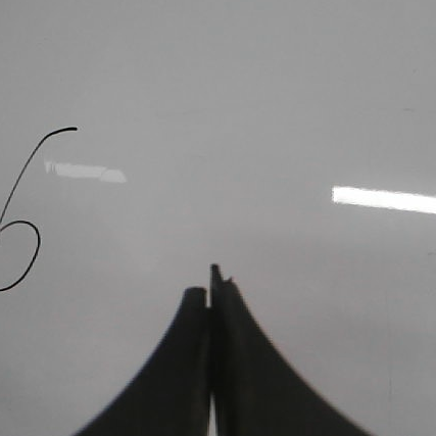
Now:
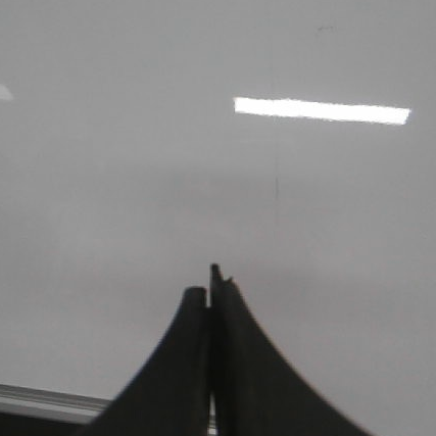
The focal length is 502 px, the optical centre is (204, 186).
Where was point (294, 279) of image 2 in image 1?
out of view
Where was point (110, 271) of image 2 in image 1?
out of view
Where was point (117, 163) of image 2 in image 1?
hidden
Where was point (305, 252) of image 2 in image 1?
out of view
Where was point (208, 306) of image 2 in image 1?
on the gripper
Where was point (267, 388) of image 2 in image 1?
on the gripper
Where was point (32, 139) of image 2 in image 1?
hidden
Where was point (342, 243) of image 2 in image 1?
out of view
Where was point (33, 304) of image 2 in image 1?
out of view
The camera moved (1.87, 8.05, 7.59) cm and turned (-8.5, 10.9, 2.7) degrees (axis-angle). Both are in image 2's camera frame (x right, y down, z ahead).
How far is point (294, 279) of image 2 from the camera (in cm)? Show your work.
In image 1: out of view, so can't triangulate
Depth by eye: about 30.1 cm
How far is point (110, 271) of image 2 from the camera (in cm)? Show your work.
In image 1: out of view, so can't triangulate
Depth by eye: about 31.6 cm
